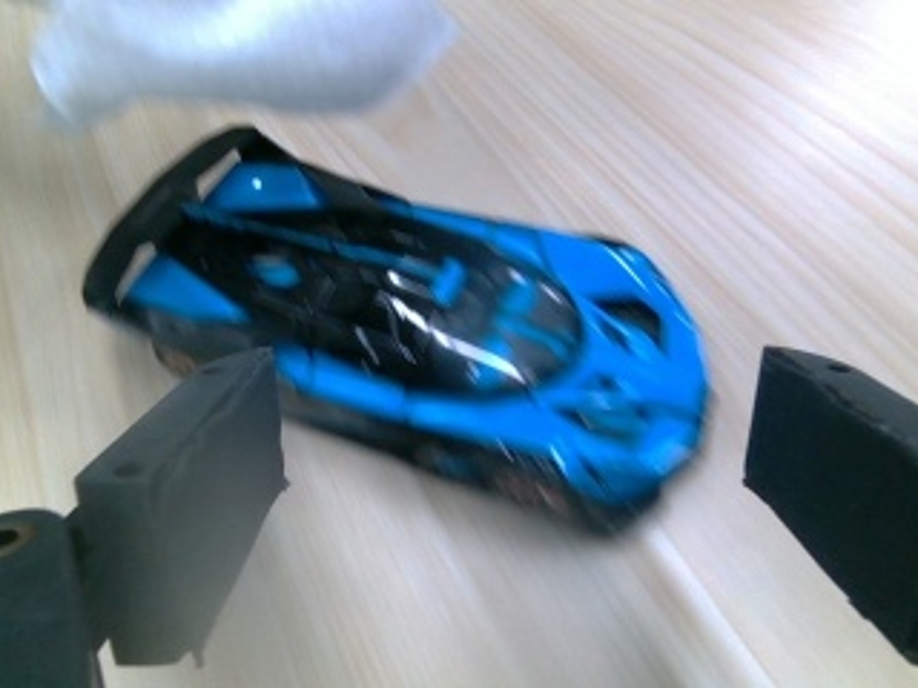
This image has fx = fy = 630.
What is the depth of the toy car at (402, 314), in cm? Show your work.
Physical size: about 14.9 cm
Endpoints: (124, 218), (702, 418)
Size in the image = sqrt((702 - 124)^2 + (418 - 218)^2) = 612 px
Distance from the camera = focal length * physical size / size in the image = 630 * 14.9 / 612 = 15.3 cm
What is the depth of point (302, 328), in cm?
14.0
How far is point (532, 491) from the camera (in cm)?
13.3
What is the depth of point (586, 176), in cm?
20.4
